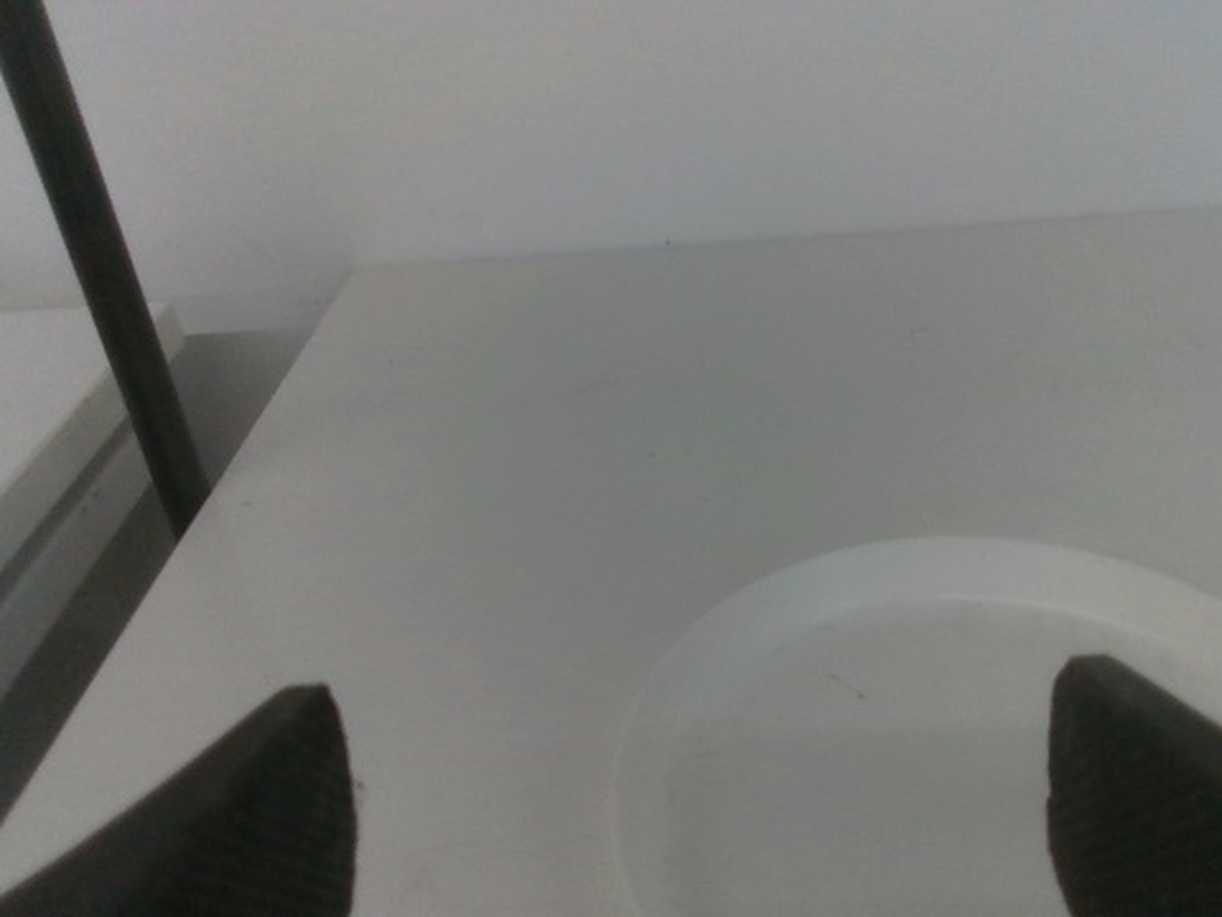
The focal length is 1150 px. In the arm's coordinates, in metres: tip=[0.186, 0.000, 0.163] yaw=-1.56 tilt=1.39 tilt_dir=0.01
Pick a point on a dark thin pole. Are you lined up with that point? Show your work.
Dark thin pole: pixel (100, 255)
Going straight down, the gripper lands: below the image
Error right in the image ≈ -0.195 m
Error up in the image ≈ 0.286 m
Image right, in the arm's axes = (cos(yaw), sin(yaw)) = (cos(-1.56), sin(-1.56)) = (0.011, -1.000)
Image up, in the arm's axes = (-sin(yaw), cos(yaw)) = (1.000, 0.011)
Move = error right · image right + error up · image up = -0.195 · (0.011, -1.000) + 0.286 · (1.000, 0.011) = (0.284, 0.198) m
Goal = tip + move = (0.186, 0.000) + (0.284, 0.198) = (0.470, 0.198) m
Length of the move = √(0.284² + 0.198²) = 0.346 m
Lined up (within 0.02 m)? 0.346 ≥ 0.02, so no
